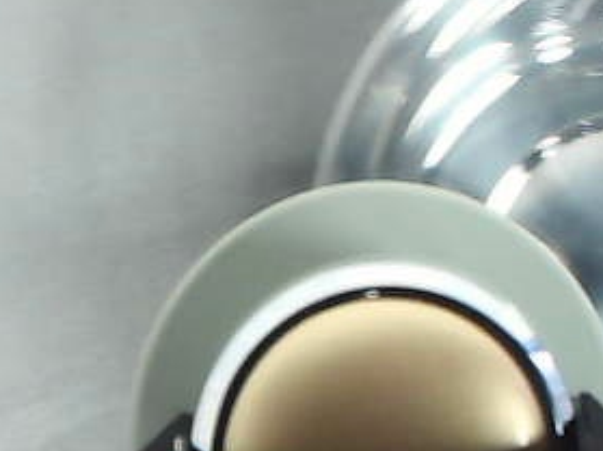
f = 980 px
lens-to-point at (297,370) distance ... 0.11m
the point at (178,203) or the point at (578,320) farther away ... The point at (178,203)
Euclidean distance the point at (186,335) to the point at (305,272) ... 0.02m
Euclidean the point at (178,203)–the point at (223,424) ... 0.32m
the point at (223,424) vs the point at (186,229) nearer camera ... The point at (223,424)
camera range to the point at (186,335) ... 0.13m
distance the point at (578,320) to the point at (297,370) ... 0.04m
